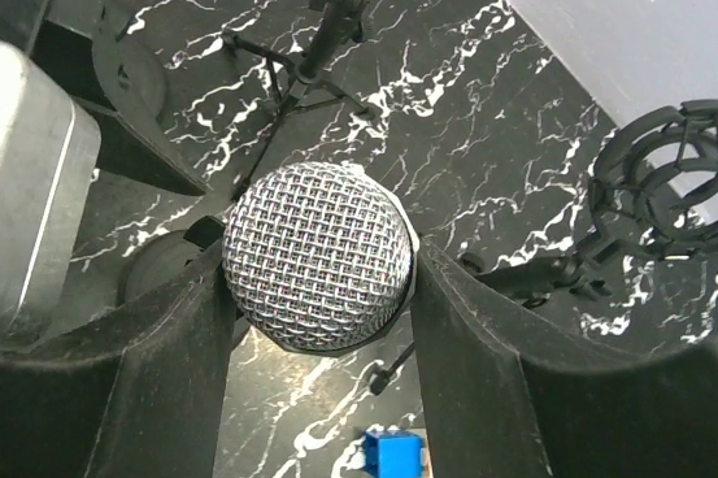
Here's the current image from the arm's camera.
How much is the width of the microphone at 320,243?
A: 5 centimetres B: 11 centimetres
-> A
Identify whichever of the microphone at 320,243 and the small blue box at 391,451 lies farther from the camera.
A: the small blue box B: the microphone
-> A
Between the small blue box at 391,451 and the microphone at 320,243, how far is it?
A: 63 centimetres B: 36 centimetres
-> B
